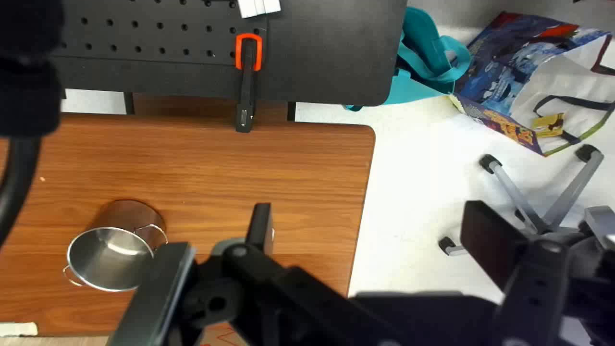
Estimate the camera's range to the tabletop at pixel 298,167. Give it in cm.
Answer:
45.4 centimetres
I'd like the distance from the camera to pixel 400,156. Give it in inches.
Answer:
50.4 inches
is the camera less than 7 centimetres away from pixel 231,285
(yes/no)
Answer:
No
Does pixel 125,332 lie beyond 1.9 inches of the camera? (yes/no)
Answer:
Yes
